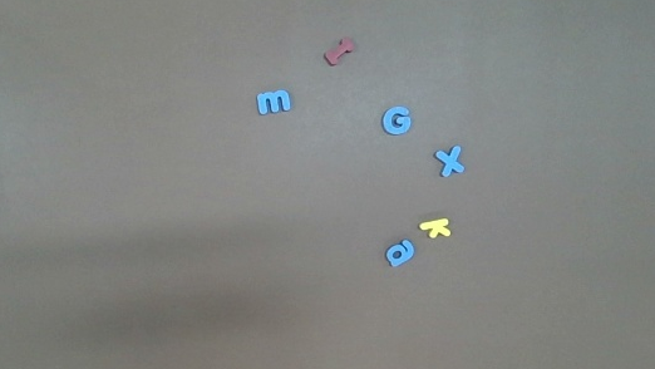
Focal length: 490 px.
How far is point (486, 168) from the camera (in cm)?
57.3
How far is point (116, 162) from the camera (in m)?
0.589
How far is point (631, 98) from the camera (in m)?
0.553
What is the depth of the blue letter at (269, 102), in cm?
58.2
